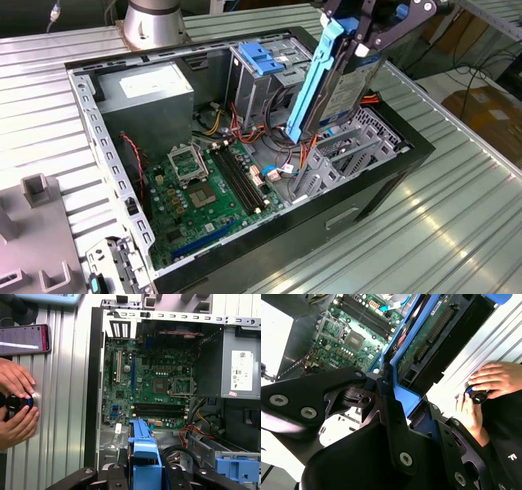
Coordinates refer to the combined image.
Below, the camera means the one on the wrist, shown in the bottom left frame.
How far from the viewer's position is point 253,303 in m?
0.475

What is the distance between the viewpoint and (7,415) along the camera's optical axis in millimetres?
437

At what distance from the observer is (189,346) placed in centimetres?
40.0

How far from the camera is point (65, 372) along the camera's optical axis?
1.525 feet

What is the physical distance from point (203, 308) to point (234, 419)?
0.309 metres

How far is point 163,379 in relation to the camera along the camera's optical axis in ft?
1.470

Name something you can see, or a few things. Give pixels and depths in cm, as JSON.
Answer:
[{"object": "phone", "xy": [24, 339], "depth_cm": 45.3}, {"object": "motherboard", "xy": [151, 388], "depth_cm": 44.9}]

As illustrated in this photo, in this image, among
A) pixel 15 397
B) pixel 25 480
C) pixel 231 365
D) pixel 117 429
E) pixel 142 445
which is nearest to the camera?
pixel 142 445

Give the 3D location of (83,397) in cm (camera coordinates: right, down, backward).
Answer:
(-13.5, 0.7, -46.6)

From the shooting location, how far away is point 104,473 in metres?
0.109

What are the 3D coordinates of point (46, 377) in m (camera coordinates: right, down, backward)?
(-0.241, -0.052, -0.464)

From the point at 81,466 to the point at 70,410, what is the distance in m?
0.164

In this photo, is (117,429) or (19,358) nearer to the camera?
(117,429)

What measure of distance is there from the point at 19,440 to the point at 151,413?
367mm

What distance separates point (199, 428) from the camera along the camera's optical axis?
1.509ft

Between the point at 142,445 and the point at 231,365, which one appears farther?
the point at 231,365

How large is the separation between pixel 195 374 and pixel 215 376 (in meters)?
0.106

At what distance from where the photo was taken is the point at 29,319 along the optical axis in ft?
1.500
